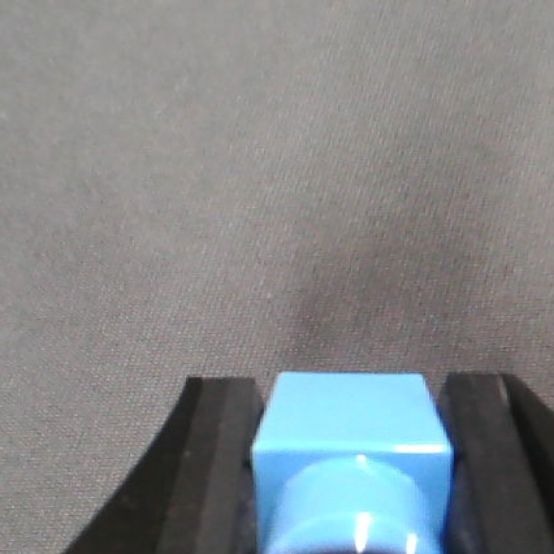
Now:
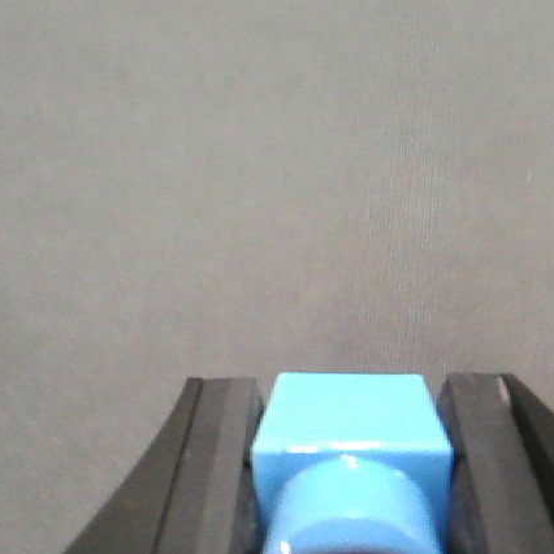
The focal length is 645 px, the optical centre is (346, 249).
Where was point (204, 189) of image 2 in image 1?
[398, 67]
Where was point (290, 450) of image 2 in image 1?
moved
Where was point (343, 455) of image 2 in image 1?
moved
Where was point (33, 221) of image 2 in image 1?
[161, 81]
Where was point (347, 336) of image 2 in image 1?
out of view
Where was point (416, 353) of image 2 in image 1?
out of view
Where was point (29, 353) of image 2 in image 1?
[160, 283]
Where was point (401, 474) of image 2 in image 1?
moved
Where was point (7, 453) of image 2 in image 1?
[134, 419]
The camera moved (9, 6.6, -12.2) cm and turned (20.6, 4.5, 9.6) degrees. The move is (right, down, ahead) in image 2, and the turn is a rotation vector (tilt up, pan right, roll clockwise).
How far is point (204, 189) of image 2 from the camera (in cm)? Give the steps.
In image 1: (398, 67)
Lens distortion: small
Corrected for the turn = (398, 67) rotated by (-20.6, -4.5, -9.6) degrees = (335, 301)
Shift in x = 335 - 204 = 131 px
Pixels from centre = 335 - 346 = -11 px
Depth = (focal length * move right - pixels from centre * move ahead) / shift = (645 * 9 - (-11) * (-12.2)) / 131 = (5805 - 134.2) / 131 = 5670.8 / 131 = 43.3 cm
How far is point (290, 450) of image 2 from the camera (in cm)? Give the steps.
In image 1: it moved, so can't triangulate
Depth ~ 9.1 cm
